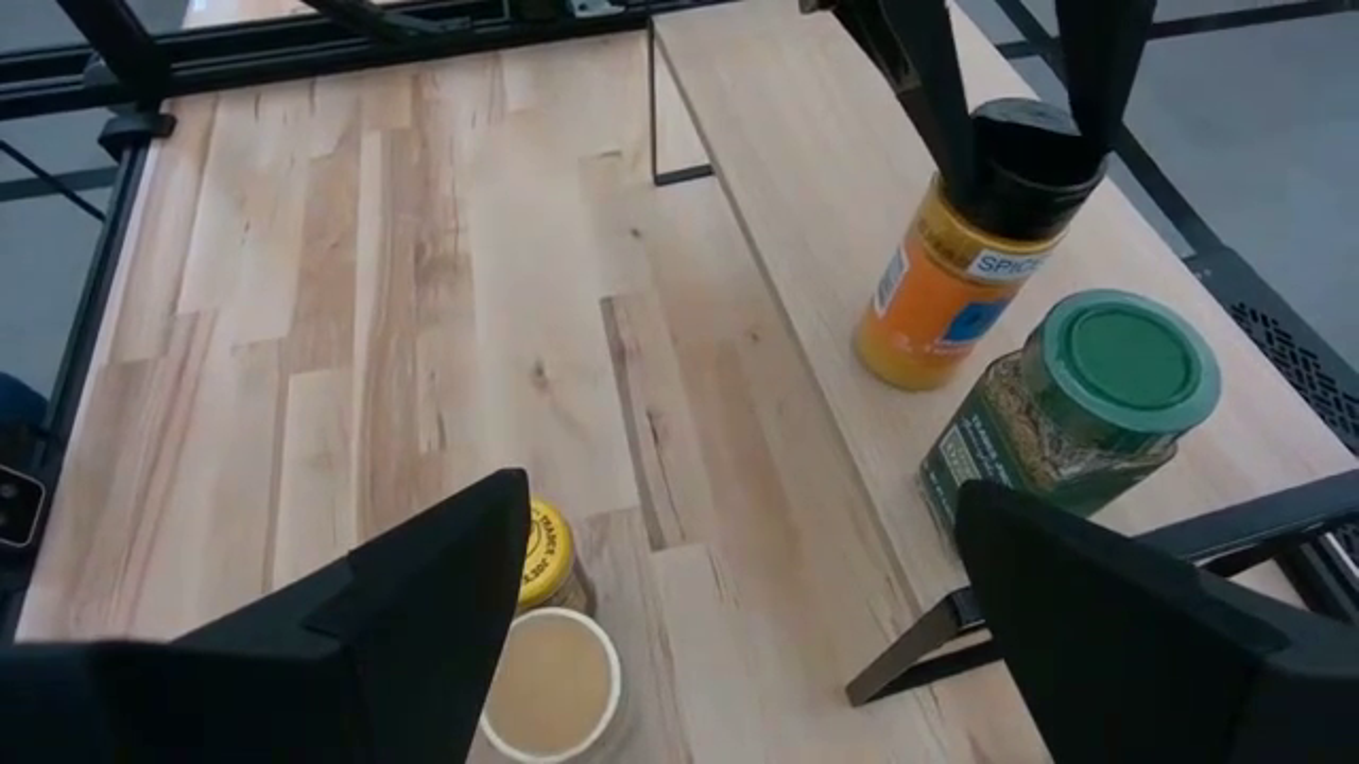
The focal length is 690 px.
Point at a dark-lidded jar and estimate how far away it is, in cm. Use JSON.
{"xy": [1073, 417], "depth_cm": 17.9}
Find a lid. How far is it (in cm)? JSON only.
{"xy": [1120, 363], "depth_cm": 17.7}
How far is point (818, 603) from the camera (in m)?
0.393
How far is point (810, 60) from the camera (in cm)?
41.6
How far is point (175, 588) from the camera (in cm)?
40.2
